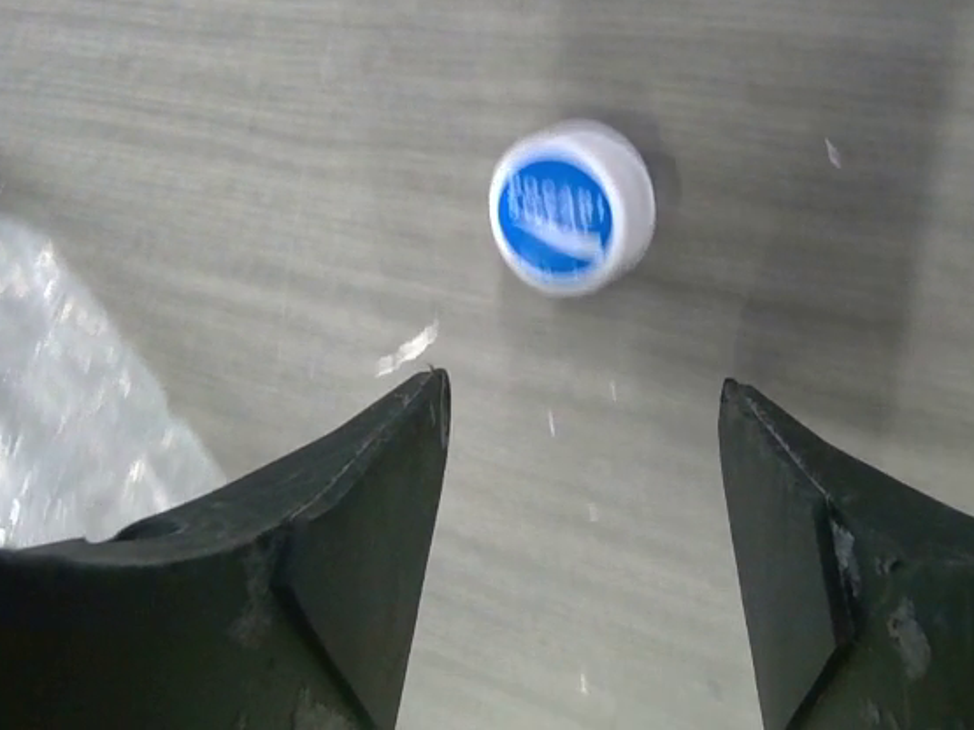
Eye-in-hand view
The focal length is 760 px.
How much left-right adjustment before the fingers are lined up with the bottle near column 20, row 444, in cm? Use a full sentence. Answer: Measured left/right from the fingertips, the bottle near column 20, row 444 sits 14.6 cm left.
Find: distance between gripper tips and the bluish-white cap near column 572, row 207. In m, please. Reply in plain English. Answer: Straight-line range from the fingertips to the bluish-white cap near column 572, row 207: 0.037 m.
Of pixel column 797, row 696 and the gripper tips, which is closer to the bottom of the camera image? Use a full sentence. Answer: Pixel column 797, row 696 is nearer the bottom of the camera image than the gripper tips.
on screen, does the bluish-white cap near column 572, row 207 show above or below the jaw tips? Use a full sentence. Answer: The bluish-white cap near column 572, row 207 appears above the jaw tips in the picture.
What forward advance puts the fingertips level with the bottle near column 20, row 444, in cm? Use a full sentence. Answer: In the pointing direction, the distance still to close between the jaws and the bottle near column 20, row 444 is 1.5 cm.
